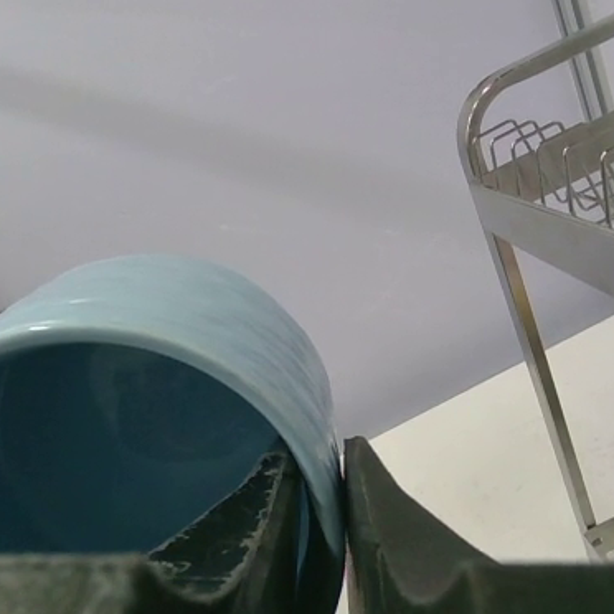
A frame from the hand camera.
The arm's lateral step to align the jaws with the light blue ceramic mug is 6.2 centimetres to the left.
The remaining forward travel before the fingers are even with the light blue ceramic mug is 2.3 centimetres.
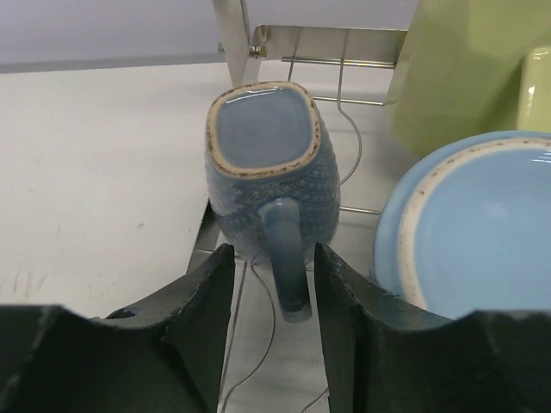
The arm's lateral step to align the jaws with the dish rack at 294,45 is 1.1 centimetres to the right.
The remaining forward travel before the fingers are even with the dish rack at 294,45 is 16.6 centimetres.
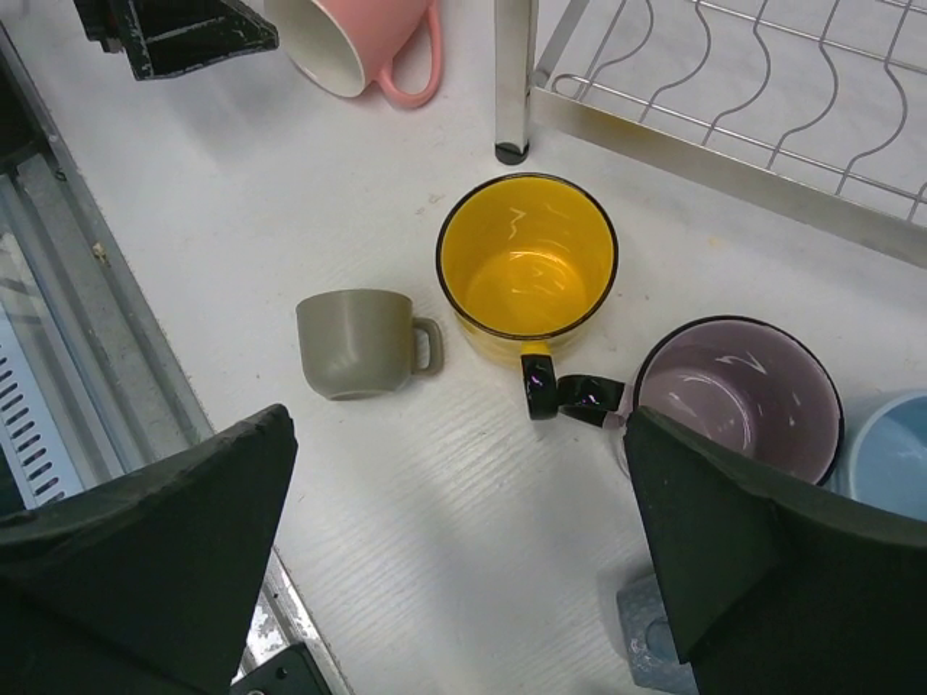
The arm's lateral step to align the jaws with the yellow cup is 4.0 centimetres to the right.
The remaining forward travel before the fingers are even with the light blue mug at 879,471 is 5.4 centimetres.
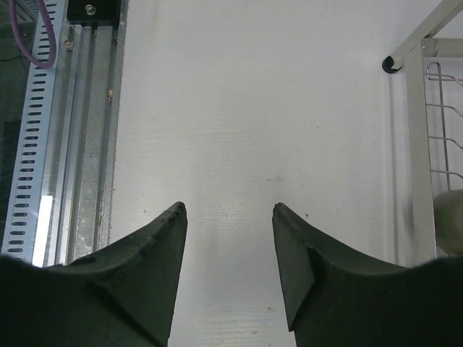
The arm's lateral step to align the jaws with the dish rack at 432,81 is 26.0 centimetres to the right.
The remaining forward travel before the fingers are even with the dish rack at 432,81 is 24.2 centimetres.
